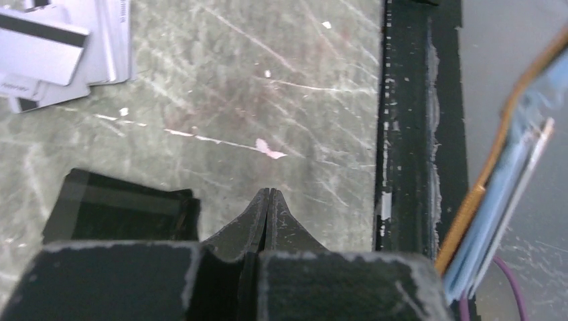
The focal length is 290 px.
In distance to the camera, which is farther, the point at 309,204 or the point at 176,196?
the point at 309,204

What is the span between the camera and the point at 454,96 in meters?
0.373

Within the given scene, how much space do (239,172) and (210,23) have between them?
159 mm

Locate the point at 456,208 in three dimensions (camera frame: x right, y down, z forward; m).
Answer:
(0.199, 0.053, 0.330)

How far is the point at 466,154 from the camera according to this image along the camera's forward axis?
0.356 metres

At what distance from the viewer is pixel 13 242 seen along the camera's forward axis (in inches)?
8.26

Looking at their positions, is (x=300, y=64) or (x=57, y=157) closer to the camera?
(x=57, y=157)

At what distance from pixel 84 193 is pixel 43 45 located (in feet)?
0.419

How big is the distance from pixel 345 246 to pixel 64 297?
27.9 cm

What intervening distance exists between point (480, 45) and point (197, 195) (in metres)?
0.445

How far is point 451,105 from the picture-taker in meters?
0.368

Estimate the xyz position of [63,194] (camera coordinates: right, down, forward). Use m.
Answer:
(-0.165, 0.024, 0.214)

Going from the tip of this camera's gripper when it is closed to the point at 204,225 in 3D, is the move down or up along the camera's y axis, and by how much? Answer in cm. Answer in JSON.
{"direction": "down", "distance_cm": 3.7}

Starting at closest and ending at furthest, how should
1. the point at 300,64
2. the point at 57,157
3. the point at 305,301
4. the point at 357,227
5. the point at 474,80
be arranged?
the point at 305,301 < the point at 57,157 < the point at 357,227 < the point at 300,64 < the point at 474,80

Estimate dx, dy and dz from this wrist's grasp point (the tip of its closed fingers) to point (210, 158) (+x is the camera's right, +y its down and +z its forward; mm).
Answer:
(-61, -21, 117)

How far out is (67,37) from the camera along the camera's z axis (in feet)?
0.783

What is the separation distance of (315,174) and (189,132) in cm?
12.9

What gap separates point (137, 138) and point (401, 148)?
27.6 centimetres

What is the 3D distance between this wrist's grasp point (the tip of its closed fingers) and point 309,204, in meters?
0.141

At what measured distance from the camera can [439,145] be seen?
0.345 meters

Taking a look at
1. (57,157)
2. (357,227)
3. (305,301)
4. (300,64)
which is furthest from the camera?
(300,64)

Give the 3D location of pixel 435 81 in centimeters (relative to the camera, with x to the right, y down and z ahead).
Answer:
(19.6, -10.4, 36.9)

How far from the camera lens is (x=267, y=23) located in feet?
1.049

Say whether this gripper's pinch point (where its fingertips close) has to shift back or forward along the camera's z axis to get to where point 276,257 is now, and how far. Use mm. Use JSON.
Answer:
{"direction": "back", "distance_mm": 116}

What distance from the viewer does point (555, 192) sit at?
391 mm

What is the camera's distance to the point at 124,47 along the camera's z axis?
259 mm

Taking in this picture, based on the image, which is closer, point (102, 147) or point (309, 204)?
point (102, 147)
